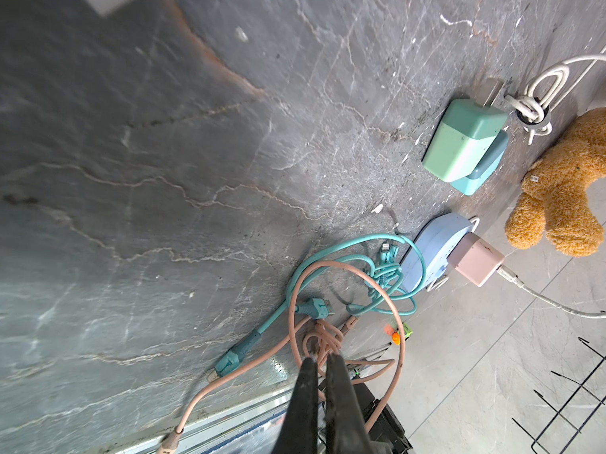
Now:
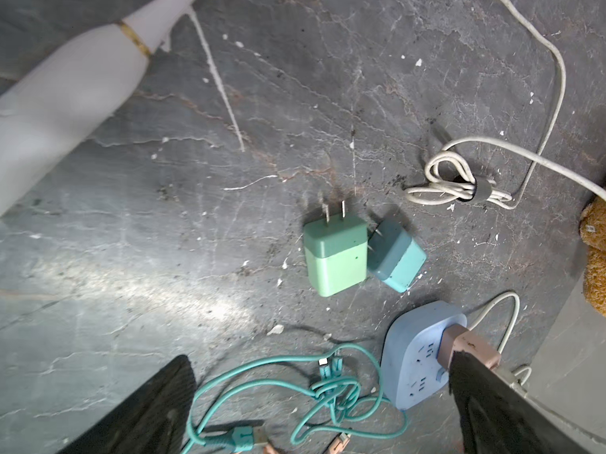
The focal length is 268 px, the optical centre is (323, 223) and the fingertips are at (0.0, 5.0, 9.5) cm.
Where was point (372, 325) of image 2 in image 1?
[418, 223]
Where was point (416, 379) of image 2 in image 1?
[430, 272]
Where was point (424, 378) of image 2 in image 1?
[433, 272]
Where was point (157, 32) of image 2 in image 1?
out of view
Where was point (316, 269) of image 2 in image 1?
[459, 150]
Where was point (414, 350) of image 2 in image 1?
[446, 247]
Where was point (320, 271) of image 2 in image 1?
[459, 153]
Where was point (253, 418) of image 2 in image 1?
[324, 292]
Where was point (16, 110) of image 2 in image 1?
out of view
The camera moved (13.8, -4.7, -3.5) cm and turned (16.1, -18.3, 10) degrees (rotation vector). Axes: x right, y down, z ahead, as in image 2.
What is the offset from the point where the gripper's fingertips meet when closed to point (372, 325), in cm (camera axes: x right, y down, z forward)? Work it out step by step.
Match in image 1: (418, 223)
Lens distortion: small
With the camera's turn undone = (418, 223) rotated by (-16.1, 18.3, -10) degrees = (543, 279)
Parallax in x = 543 - 372 = 171 px
Pixels from centre = 543 - 323 = 220 px
Depth = (focal length × move right - pixels from centre × move ahead) / parallax = (268 × 13.8 - 220 × (-3.5)) / 171 = (3698.4 - (-770)) / 171 = 4468.4 / 171 = 26.1 cm
Right of the camera ≈ 4.8 cm
Down from the camera ≈ 9.4 cm
From the fingertips = (right, down, depth) - fingertips = (4.8, 9.4, 26.1) - (0.0, 5.0, 9.5) = (4.8, 4.4, 16.6) cm
Would the fingertips close on that exact spot? no
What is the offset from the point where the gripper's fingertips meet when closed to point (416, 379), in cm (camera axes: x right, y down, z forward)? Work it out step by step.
Match in image 1: (430, 272)
Lens distortion: small
With the camera's turn undone = (430, 272) rotated by (-16.1, 18.3, -10) degrees = (586, 343)
Parallax in x = 586 - 416 = 170 px
Pixels from centre = 586 - 323 = 263 px
Depth = (focal length × move right - pixels from centre × move ahead) / parallax = (268 × 13.8 - 263 × (-3.5)) / 170 = (3698.4 - (-920.5)) / 170 = 4618.9 / 170 = 27.2 cm
Right of the camera ≈ 9.5 cm
Down from the camera ≈ 14.9 cm
From the fingertips = (right, down, depth) - fingertips = (9.5, 14.9, 27.2) - (0.0, 5.0, 9.5) = (9.5, 9.9, 17.7) cm
Would the fingertips close on that exact spot? no
